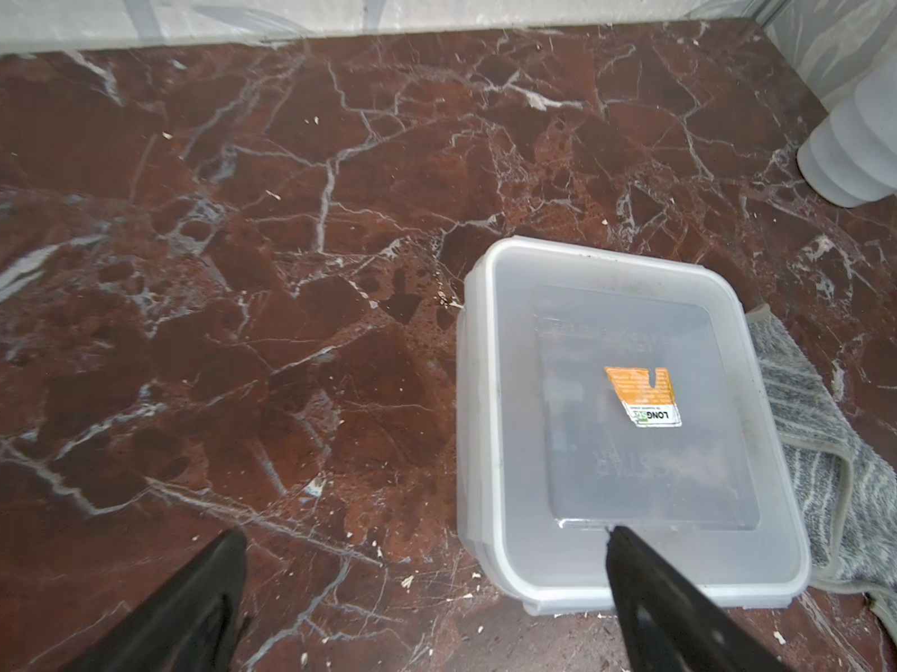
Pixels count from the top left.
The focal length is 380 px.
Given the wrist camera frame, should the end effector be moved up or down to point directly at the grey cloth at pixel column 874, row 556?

Down, toward the grey cloth at pixel column 874, row 556.

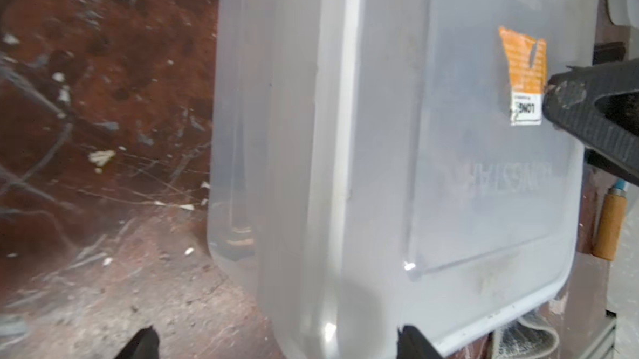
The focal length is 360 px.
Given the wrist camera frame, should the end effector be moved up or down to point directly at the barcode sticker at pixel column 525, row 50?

Up, toward the barcode sticker at pixel column 525, row 50.

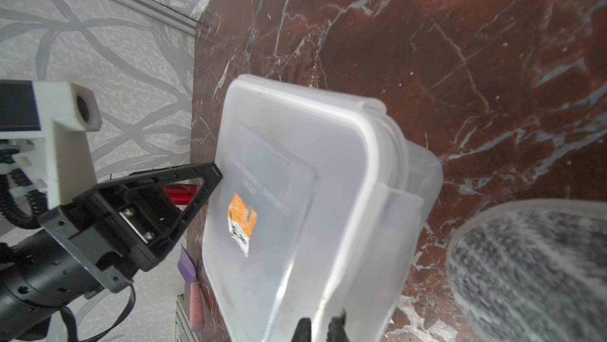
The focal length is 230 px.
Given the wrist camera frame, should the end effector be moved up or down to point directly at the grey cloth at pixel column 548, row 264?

Up, toward the grey cloth at pixel column 548, row 264.

